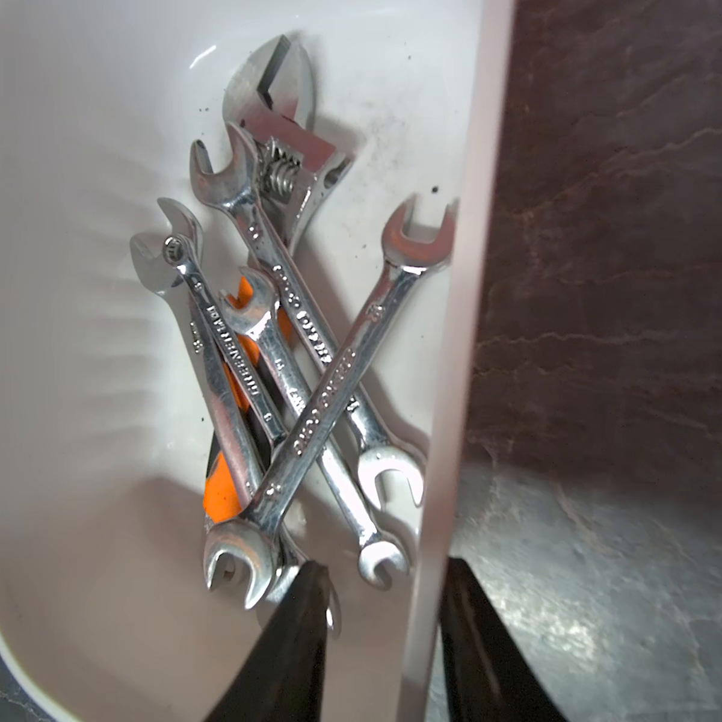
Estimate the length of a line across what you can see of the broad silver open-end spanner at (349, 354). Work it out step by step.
True size ≈ 12.2 cm
Edges: (238, 560), (412, 240)
Size in pixels = √((412 − 238)² + (560 − 240)²) = 364 px
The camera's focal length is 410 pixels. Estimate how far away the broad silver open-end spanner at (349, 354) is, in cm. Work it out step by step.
Distance from the camera = focal length × true size ÷ size in pixels = 410 × 12.2 ÷ 364 = 13.7 cm
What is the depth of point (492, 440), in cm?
14.0
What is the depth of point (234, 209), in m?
0.159
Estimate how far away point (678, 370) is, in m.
0.121
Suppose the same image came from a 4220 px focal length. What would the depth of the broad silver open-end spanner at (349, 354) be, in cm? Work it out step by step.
Distance from the camera = focal length × true size ÷ size in pixels = 4220 × 12.2 ÷ 364 = 141.4 cm
